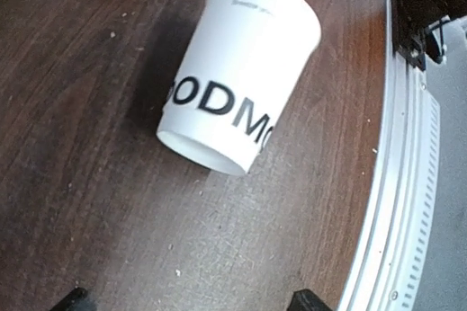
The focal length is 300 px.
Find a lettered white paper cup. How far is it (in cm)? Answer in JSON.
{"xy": [258, 31], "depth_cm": 15.9}
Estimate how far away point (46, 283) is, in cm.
16.9
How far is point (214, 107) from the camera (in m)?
0.156
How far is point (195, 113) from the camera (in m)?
0.159
